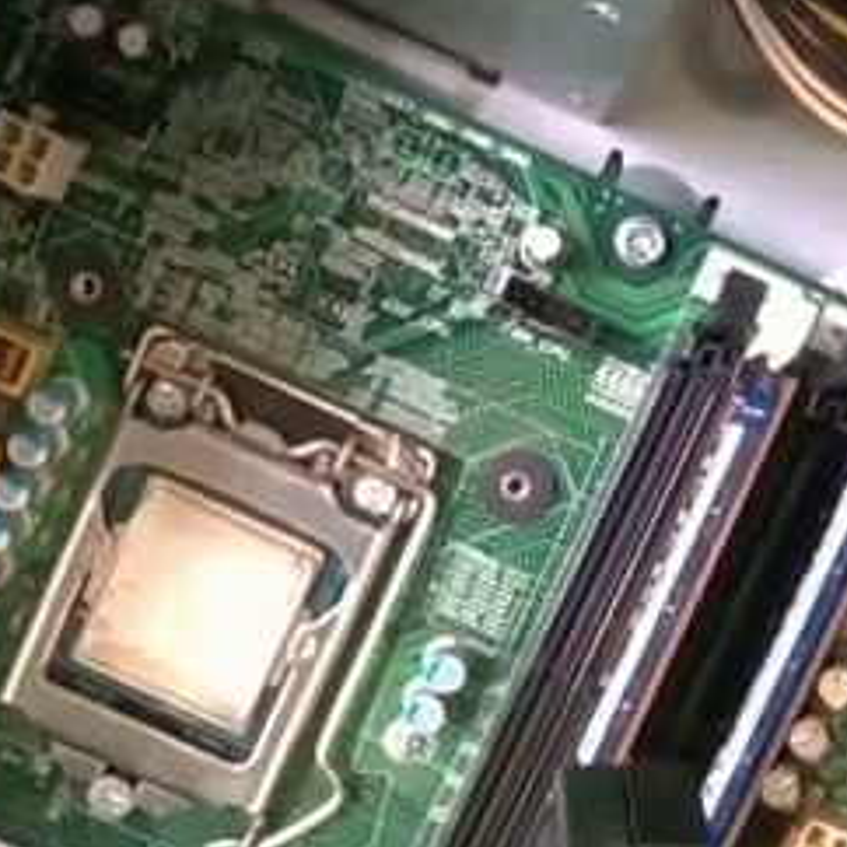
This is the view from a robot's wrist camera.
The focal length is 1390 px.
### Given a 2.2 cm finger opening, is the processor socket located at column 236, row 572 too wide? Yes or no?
yes

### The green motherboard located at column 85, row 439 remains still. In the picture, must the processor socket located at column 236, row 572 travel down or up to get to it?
up

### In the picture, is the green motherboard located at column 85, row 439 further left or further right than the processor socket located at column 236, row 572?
left

